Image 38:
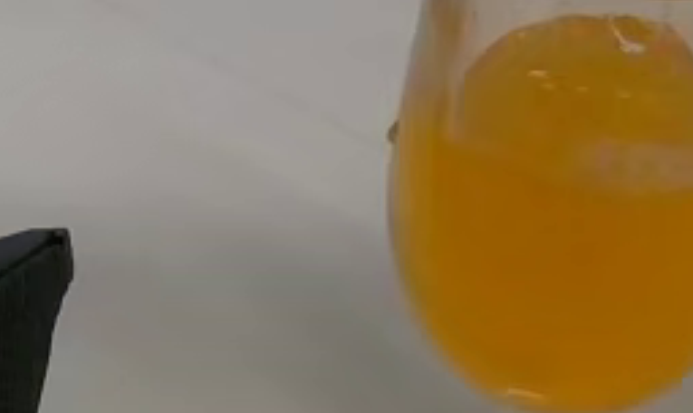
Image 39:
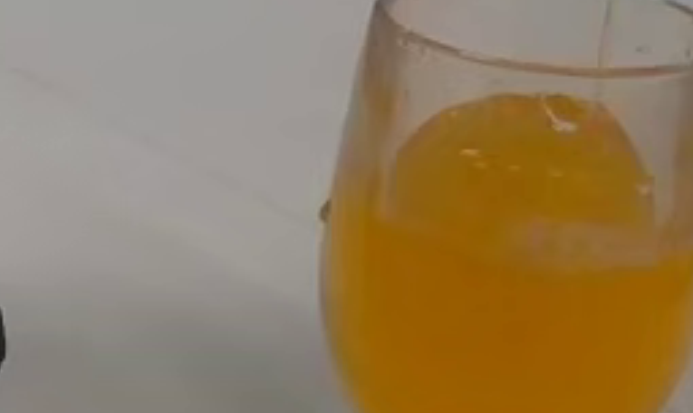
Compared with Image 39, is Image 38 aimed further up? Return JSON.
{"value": "no"}
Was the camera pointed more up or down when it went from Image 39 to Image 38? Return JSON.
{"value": "down"}
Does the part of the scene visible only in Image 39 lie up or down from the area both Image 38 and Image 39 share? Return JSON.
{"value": "up"}
